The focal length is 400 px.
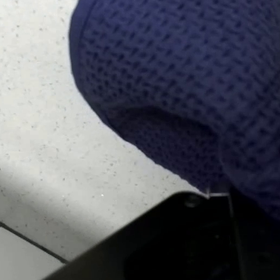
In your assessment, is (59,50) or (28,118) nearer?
(59,50)

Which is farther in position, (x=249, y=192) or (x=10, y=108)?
(x=10, y=108)

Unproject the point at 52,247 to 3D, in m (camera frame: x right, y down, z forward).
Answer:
(-0.097, 0.121, 0.462)

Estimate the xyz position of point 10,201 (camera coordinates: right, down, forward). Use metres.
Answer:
(-0.140, 0.066, 0.450)

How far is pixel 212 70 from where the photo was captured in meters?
0.11

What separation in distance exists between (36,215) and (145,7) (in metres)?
0.37

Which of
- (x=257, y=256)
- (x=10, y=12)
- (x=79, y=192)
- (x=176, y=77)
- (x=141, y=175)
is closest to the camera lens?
(x=257, y=256)

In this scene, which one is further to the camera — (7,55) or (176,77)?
(7,55)

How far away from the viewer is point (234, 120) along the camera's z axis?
0.11 metres

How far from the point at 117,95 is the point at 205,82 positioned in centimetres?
3.1

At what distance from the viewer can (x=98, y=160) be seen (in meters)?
0.40

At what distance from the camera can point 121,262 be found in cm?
9.5

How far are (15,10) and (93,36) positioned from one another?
0.26 metres

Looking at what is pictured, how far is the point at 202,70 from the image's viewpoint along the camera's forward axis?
10.8 centimetres

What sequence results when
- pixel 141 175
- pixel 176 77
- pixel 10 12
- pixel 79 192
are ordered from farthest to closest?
pixel 79 192 > pixel 141 175 > pixel 10 12 > pixel 176 77

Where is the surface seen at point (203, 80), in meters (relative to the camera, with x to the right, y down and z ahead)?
(0.018, -0.016, 0.108)

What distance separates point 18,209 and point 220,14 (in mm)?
391

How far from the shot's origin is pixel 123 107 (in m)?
0.13

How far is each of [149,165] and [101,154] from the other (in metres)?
0.05

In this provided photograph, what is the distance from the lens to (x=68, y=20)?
34.2 centimetres

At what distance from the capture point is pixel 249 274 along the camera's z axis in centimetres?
8.1

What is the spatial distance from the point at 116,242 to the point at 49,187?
33.6 centimetres

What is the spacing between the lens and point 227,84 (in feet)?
0.35
